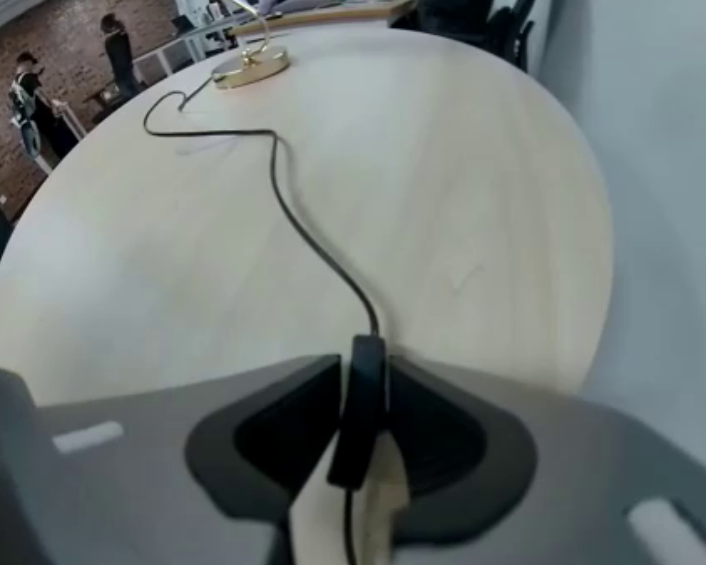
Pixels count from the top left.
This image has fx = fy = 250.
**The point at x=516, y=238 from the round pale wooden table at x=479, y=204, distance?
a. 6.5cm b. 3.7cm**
b

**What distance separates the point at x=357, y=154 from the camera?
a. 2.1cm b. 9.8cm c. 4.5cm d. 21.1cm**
d

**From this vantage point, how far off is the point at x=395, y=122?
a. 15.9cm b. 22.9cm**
b

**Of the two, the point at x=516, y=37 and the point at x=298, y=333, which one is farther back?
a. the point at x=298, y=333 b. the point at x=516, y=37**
b

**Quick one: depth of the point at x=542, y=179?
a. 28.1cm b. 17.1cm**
b

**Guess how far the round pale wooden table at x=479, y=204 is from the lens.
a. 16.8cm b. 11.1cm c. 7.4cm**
a

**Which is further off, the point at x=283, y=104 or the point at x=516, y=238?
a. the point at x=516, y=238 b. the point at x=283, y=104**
b

